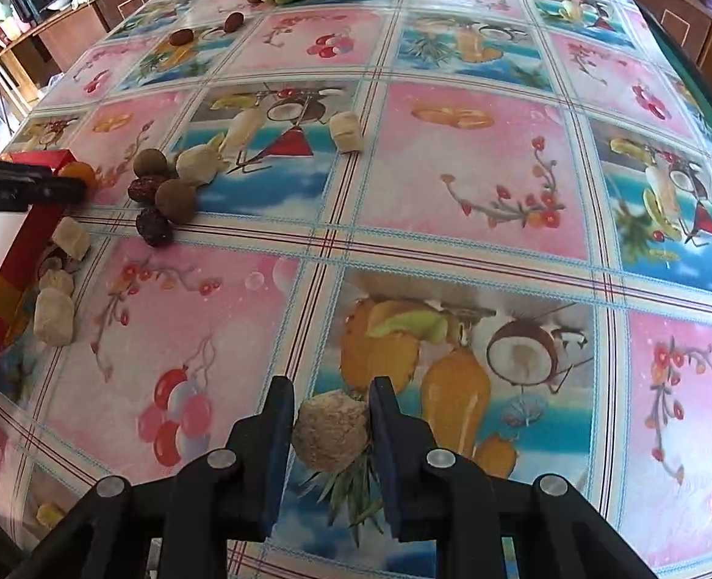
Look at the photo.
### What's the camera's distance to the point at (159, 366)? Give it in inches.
6.2 inches.

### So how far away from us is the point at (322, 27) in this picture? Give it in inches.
11.4 inches.

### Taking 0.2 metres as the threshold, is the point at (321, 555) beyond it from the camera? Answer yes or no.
No.

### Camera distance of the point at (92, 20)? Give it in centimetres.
88.1 centimetres.

